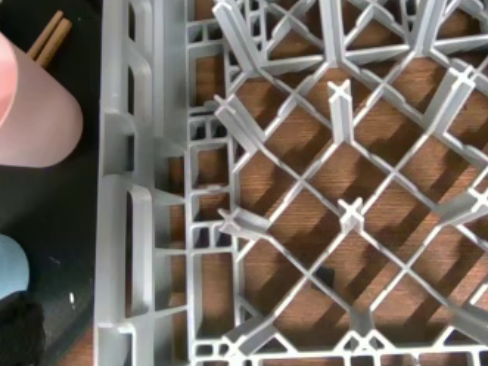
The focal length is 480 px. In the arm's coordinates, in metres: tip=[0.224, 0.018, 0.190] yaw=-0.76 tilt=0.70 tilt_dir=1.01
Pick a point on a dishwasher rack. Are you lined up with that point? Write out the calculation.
Dishwasher rack: pixel (114, 101)
Spot straight below the gripper: (323, 286)
Gap right in the image: about -0.091 m
Gap up in the image: about 0.086 m
Image right, in the arm's axes = (cos(yaw), sin(yaw)) = (cos(-0.76), sin(-0.76)) = (0.725, -0.689)
Image up, in the arm's axes = (-sin(yaw), cos(yaw)) = (0.689, 0.725)
Move = gap right * image right + gap up * image up = -0.091 * (0.725, -0.689) + 0.086 * (0.689, 0.725) = (-0.007, 0.125) m
New position = tip + move = (0.224, 0.018) + (-0.007, 0.125) = (0.217, 0.143) m
Length of the move = sqrt((-0.007)^2 + 0.125^2) = 0.125 m
Lined up (within 0.02 m)? 0.125 >= 0.02, so no
